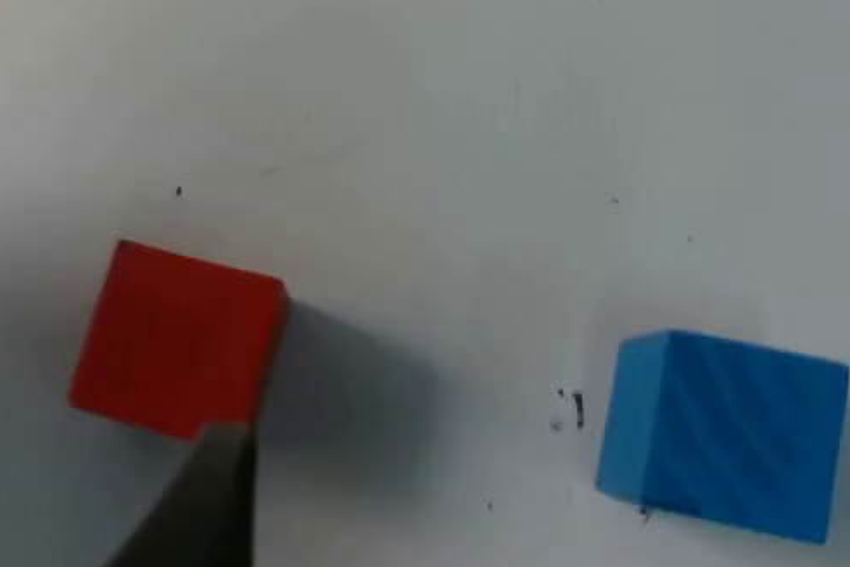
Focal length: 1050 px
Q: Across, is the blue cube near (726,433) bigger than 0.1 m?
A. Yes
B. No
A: B. No
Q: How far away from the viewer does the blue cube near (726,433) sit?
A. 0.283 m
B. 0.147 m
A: A. 0.283 m
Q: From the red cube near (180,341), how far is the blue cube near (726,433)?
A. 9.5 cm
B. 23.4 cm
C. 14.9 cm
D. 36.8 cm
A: C. 14.9 cm
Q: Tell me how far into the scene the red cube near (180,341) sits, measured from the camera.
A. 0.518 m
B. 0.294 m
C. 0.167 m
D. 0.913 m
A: B. 0.294 m
